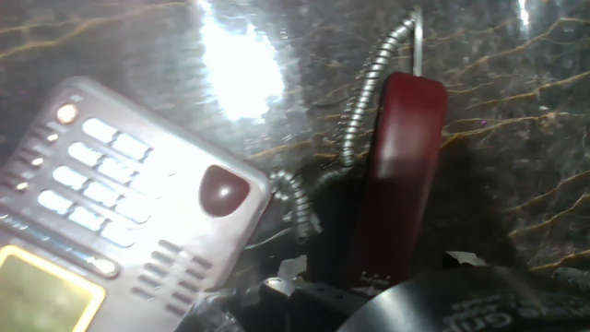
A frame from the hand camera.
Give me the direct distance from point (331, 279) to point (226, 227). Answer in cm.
~10.5 centimeters
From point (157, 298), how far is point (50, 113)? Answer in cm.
~14.5 centimeters
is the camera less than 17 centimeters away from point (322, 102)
No
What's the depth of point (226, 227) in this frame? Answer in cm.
~30.2 centimeters
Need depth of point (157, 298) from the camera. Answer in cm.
~29.2 centimeters
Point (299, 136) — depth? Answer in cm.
~33.0 centimeters
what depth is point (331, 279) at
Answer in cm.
~34.9 centimeters
